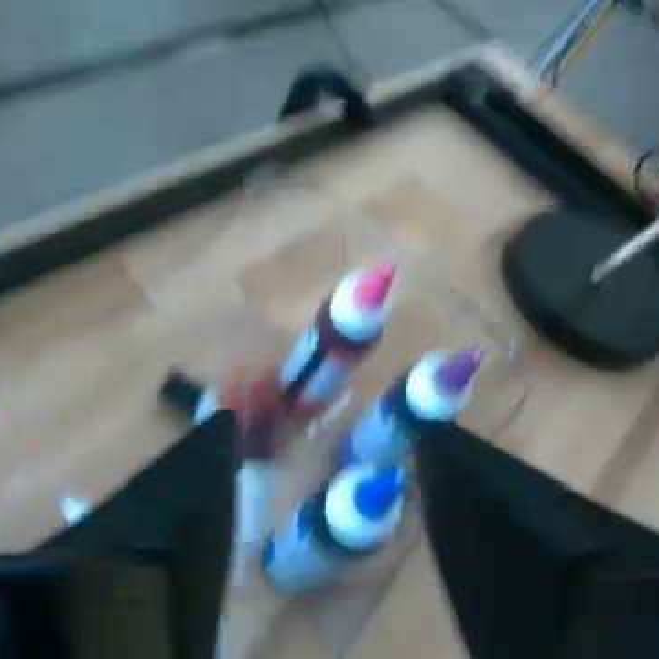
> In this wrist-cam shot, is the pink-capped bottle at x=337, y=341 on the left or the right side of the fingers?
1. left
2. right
2.
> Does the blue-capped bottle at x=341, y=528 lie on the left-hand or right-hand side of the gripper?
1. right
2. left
1.
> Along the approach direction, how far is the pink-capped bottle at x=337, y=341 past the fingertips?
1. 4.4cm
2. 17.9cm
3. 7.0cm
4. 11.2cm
2.
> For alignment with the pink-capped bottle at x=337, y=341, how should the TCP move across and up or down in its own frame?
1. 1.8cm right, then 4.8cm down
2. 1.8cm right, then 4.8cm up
1.
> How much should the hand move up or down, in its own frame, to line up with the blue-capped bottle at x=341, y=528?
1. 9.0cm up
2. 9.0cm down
2.
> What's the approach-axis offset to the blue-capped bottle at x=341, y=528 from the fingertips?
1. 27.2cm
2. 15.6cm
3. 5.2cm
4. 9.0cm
4.
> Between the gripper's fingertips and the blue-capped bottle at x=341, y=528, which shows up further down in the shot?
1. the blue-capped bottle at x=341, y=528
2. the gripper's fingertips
1.
